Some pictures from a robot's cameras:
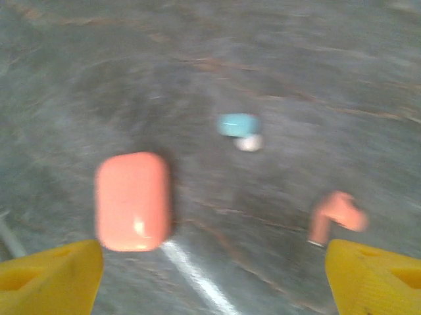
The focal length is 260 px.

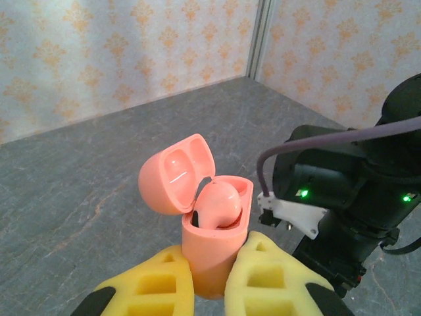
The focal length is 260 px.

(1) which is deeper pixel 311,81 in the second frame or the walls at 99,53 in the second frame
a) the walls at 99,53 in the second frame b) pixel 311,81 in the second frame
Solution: b)
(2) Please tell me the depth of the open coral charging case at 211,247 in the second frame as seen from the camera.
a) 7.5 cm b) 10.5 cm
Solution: a)
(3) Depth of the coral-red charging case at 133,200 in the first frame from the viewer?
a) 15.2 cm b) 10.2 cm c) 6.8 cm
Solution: a)
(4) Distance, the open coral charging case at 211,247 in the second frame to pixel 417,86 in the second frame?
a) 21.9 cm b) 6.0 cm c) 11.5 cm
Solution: a)
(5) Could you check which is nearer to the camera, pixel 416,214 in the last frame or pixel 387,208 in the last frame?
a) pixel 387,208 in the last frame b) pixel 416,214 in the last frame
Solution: a)
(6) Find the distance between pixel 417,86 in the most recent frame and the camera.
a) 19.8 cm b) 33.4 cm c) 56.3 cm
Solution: a)
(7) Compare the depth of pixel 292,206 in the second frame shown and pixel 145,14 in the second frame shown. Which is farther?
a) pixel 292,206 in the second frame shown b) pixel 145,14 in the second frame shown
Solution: b)
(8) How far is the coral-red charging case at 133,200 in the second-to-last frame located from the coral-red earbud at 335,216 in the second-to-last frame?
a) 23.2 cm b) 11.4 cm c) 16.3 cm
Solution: b)
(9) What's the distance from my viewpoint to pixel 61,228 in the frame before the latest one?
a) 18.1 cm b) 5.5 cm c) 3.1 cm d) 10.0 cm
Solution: a)
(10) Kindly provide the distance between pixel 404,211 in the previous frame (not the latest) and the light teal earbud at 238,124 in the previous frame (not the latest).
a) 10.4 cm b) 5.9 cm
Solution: a)
